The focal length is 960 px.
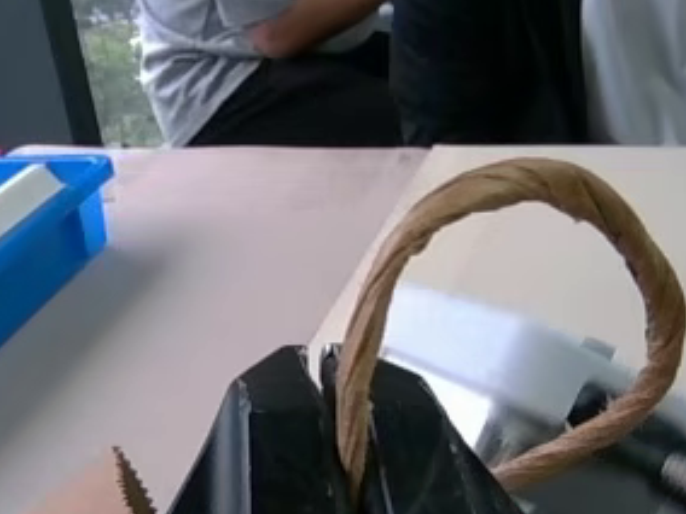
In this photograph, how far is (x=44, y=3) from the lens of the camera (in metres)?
1.172

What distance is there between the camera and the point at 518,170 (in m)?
0.079

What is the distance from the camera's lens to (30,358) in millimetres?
490

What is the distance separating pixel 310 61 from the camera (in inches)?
47.67

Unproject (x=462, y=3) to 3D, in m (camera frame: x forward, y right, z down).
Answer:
(0.919, 0.107, -0.234)

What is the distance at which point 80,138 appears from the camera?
122.9cm

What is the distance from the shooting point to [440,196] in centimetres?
7.8

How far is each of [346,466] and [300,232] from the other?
1.750 ft

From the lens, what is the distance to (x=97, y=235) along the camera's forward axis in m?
0.594

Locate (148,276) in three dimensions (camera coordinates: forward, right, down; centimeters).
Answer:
(56.8, -11.9, 1.2)

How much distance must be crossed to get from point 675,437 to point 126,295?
0.425 m

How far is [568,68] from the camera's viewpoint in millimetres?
939

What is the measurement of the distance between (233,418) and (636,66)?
0.927 meters

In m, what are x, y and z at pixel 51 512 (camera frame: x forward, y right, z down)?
(0.188, -0.060, 0.053)

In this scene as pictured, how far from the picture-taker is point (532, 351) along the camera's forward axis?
0.159 m

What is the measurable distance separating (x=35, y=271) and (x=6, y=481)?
158 millimetres

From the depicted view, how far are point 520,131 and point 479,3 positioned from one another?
0.129 m

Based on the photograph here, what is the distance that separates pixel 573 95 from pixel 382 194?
0.365 meters
